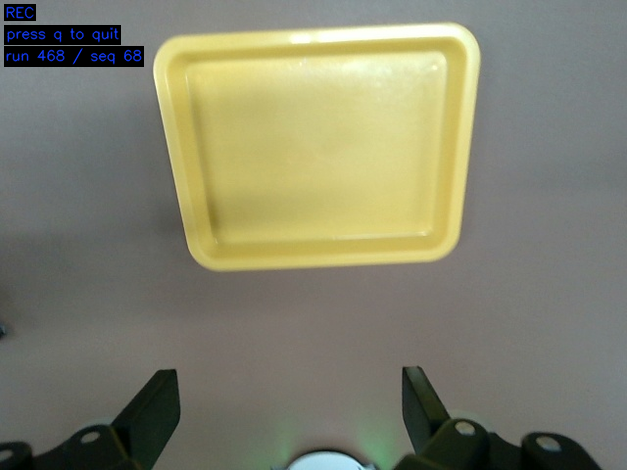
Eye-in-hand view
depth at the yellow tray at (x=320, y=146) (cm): 44.0
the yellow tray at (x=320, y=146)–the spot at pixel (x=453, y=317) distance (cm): 31.0
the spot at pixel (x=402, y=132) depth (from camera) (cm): 43.4
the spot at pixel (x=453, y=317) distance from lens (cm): 54.1
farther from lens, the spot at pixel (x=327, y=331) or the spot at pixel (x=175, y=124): spot at pixel (x=327, y=331)
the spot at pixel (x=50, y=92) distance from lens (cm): 41.5
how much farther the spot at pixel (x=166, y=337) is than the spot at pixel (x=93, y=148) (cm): 11.6
